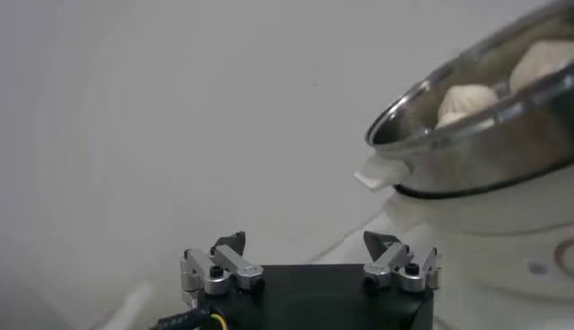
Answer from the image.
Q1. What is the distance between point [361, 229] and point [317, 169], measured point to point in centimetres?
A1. 16.9

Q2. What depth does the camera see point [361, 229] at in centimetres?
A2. 66.3

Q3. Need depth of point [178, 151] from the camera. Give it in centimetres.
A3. 61.7

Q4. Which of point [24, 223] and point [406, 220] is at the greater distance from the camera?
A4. point [24, 223]

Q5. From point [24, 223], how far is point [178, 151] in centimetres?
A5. 34.8

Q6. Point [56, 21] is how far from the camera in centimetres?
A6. 56.0

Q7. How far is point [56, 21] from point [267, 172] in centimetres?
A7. 50.2

